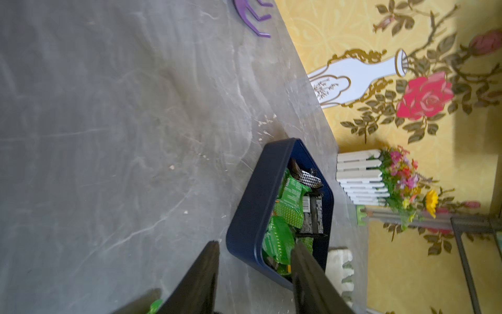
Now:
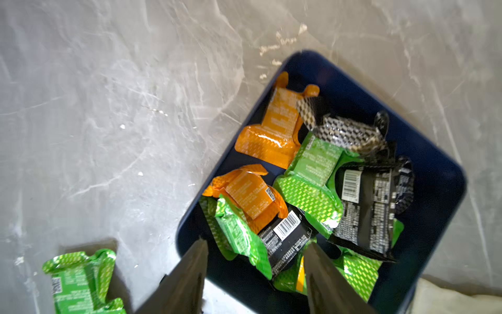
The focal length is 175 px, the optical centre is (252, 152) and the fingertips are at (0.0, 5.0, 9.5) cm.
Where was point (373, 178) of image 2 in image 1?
[315, 198]
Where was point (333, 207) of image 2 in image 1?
[299, 216]
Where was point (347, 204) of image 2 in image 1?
[305, 213]
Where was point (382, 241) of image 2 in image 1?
[322, 227]
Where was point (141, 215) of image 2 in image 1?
[184, 253]
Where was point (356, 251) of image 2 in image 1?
[312, 236]
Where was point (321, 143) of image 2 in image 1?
[293, 182]
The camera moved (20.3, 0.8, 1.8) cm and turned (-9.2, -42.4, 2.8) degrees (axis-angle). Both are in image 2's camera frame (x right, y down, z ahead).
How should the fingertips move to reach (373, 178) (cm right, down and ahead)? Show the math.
Match in image 1: (315, 198)
Lens distortion: small
Without the rotation = (315, 198) rotated by (9.2, 42.4, -2.8) degrees = (576, 186)
Shift in x = 576 - 373 = 203 px
Pixels from centre = 576 - 252 = 324 px
Depth = (focal length * move right - pixels from centre * move ahead) / shift = (175 * 20.3 - 324 * 1.8) / 203 = (3552.5 - 583.2) / 203 = 2969.3 / 203 = 14.6 cm
Right of the camera: about 10.1 cm
Down from the camera: about 2.0 cm
Offset = (right, down, depth) - fingertips = (10.1, 2.0, 14.6) - (0.0, 5.0, 9.5) = (10.1, -3.0, 5.1) cm
Is that point where the fingertips would close? no
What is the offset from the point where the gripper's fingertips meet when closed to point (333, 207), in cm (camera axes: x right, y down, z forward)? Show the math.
Match in image 1: (299, 216)
Lens distortion: small
Without the rotation = (299, 216) rotated by (9.2, 42.4, -2.8) degrees = (519, 211)
Shift in x = 519 - 333 = 186 px
Pixels from centre = 519 - 252 = 267 px
Depth = (focal length * move right - pixels from centre * move ahead) / shift = (175 * 20.3 - 267 * 1.8) / 186 = (3552.5 - 480.6) / 186 = 3071.9 / 186 = 16.5 cm
Right of the camera: about 7.6 cm
Down from the camera: about 4.9 cm
Offset = (right, down, depth) - fingertips = (7.6, 4.9, 16.5) - (0.0, 5.0, 9.5) = (7.6, -0.1, 7.0) cm
Is that point where the fingertips would close? no
